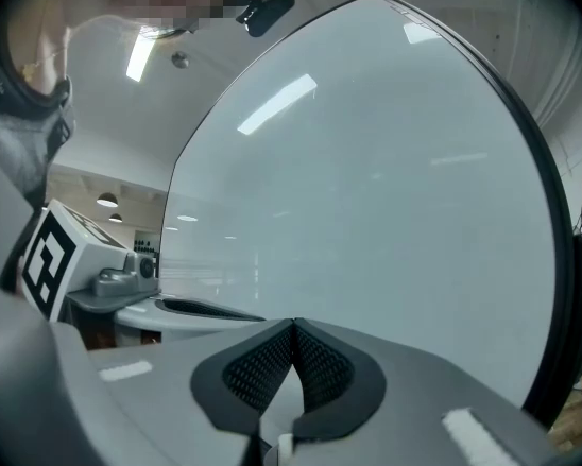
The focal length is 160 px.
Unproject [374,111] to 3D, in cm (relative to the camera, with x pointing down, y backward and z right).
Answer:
(-12.9, -13.6, 8.7)

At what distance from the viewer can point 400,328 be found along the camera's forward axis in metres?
0.101

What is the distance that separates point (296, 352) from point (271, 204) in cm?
17.9

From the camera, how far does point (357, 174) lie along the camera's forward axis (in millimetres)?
145

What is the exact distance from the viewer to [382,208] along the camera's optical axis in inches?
4.96

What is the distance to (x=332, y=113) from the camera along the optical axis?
17.0 centimetres

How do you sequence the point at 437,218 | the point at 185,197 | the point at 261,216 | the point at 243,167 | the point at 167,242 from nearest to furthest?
the point at 437,218, the point at 261,216, the point at 243,167, the point at 185,197, the point at 167,242

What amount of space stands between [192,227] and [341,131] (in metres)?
0.445

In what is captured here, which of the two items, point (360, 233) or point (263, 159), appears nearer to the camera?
point (360, 233)

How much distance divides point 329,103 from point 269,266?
0.230 metres

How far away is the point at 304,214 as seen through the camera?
7.15 inches

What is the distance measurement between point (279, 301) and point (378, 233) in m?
0.139

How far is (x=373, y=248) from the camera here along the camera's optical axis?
0.128m

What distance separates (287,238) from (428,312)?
0.159 meters

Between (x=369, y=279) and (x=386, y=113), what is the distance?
0.542 feet

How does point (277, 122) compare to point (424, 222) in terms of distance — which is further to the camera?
point (277, 122)

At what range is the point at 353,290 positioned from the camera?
134 mm

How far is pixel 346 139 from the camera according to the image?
15.5 centimetres

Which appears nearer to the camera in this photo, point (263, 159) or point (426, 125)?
point (426, 125)

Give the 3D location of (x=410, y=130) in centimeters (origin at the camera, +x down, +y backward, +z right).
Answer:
(-9.5, -11.2, 10.8)

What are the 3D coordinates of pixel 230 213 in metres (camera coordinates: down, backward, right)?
(-0.036, -0.290, -0.112)

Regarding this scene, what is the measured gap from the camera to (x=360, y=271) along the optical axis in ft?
0.434

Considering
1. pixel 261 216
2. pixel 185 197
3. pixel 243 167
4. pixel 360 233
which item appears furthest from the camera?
pixel 185 197
